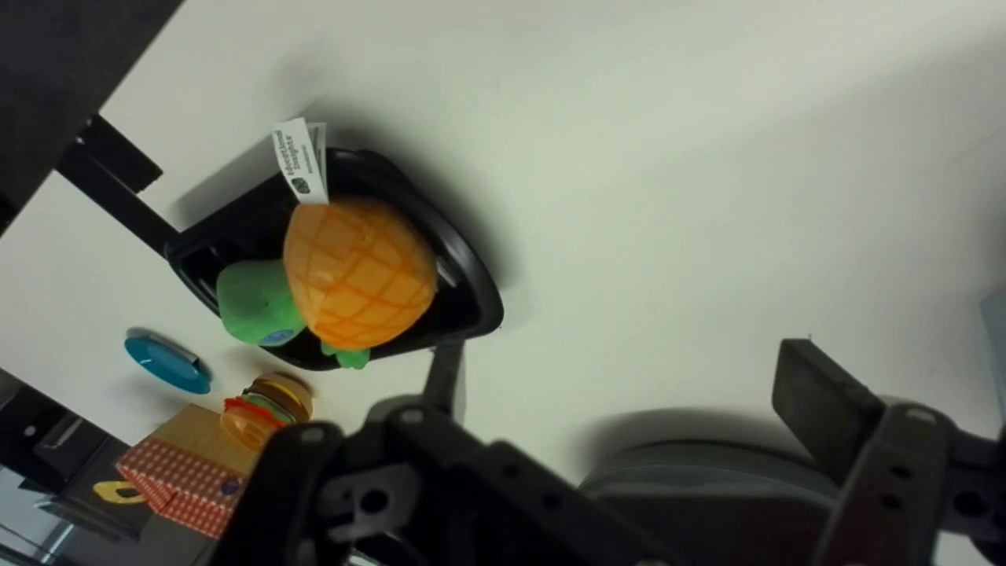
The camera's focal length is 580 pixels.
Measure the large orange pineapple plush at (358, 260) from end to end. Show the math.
Real size ≈ 8.3 cm
Edge pixels: (347, 197), (374, 346)
Size in pixels = √((374 - 347)² + (346 - 197)²) = 151 px
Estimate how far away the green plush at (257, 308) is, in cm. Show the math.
Real size ≈ 6.2 cm
Edge pixels: (240, 261), (272, 346)
Size in pixels = √((272 - 240)² + (346 - 261)²) = 91 px
Depth = focal length · real size / size in pixels = 580 · 6.2 / 91 = 39.5 cm
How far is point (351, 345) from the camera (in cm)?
32.1
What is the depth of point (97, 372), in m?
0.719
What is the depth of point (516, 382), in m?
0.462
